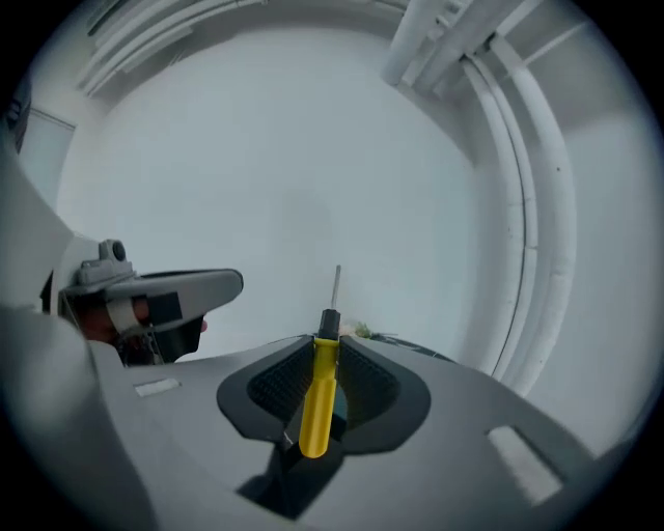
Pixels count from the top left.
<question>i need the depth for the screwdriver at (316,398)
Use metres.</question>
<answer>Its depth is about 0.096 m.</answer>
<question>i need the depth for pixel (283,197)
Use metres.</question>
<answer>Its depth is about 0.541 m.</answer>
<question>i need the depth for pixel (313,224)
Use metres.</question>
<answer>Its depth is about 0.567 m.</answer>
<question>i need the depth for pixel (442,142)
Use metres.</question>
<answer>Its depth is about 0.560 m.</answer>
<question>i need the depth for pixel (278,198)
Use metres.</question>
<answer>Its depth is about 0.539 m.</answer>
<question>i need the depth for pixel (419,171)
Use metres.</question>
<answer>Its depth is about 0.572 m.</answer>
